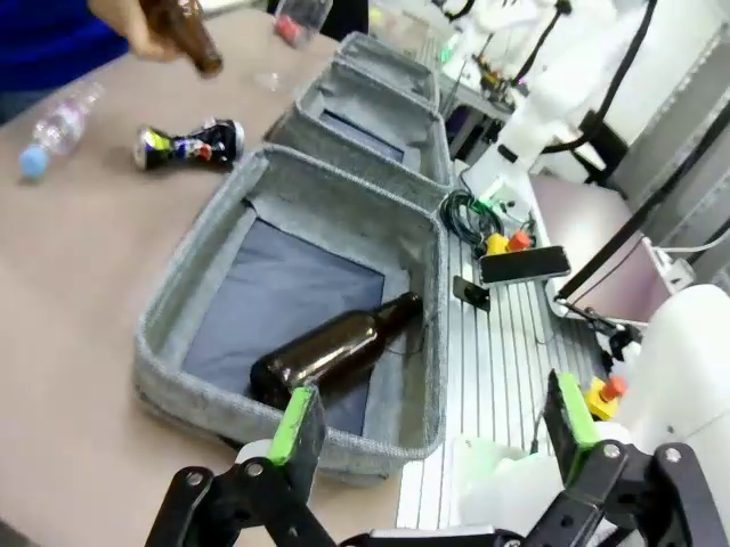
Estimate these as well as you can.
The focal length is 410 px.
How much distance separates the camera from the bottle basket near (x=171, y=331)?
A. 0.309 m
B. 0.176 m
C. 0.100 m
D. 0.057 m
A
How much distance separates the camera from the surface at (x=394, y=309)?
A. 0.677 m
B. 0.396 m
B
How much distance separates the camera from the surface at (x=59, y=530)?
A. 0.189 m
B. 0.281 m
A
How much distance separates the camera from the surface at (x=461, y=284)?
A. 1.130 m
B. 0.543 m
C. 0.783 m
C
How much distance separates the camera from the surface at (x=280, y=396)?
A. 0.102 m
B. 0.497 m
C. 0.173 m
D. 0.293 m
D
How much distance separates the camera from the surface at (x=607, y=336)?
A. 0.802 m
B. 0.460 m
A
